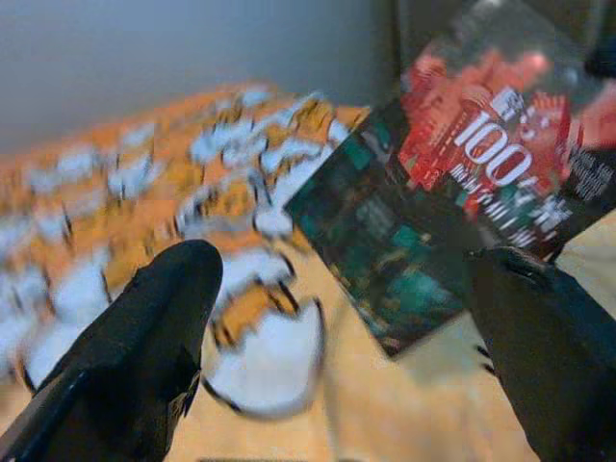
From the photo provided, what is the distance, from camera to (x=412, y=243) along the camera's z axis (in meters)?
0.25

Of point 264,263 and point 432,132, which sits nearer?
point 432,132

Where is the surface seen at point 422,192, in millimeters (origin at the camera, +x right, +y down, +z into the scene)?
(69, -25, 246)

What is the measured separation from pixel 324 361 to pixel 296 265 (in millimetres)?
143

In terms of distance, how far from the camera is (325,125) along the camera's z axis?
2.621 feet

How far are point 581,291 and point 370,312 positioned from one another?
194 millimetres

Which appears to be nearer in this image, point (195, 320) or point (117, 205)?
point (195, 320)

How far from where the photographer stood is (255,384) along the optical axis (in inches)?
13.72

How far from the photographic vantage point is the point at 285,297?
42.8 centimetres

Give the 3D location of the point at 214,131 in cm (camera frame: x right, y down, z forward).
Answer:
(-23.1, -24.1, 92.6)

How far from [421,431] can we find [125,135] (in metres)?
1.03

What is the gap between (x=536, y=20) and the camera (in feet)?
0.74

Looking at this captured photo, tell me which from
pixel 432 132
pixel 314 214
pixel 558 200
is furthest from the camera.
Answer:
pixel 314 214

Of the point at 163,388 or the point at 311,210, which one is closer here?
the point at 163,388

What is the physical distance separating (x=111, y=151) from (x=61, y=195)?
0.20 m

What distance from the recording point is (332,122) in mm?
797

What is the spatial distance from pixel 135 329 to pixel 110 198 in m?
0.78

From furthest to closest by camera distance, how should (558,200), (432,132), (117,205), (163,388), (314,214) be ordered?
(117,205)
(314,214)
(432,132)
(558,200)
(163,388)

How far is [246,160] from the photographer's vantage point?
75.8 cm

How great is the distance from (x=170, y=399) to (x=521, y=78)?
0.24 meters

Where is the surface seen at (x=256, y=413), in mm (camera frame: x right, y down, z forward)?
(-46, 149, 326)

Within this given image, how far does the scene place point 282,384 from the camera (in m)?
0.34

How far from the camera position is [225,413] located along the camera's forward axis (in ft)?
1.09
